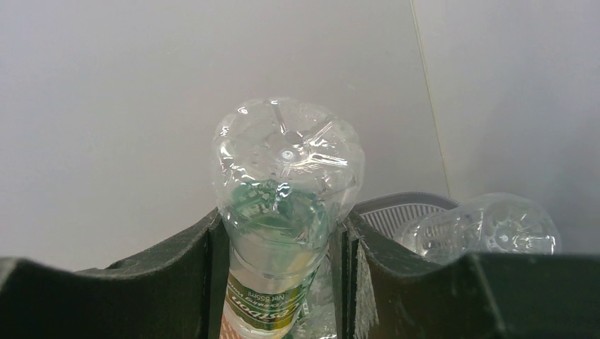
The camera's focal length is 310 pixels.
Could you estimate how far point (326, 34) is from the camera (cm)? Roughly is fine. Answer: Maybe 39 centimeters.
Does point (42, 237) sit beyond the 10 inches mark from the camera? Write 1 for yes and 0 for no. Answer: 1
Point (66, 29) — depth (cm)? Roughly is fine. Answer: 33 centimeters from the camera.
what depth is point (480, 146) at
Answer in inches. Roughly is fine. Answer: It's roughly 16 inches from the lens.
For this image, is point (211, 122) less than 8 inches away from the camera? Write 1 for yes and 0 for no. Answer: 0
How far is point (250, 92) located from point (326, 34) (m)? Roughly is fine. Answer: Estimated: 0.12 meters.
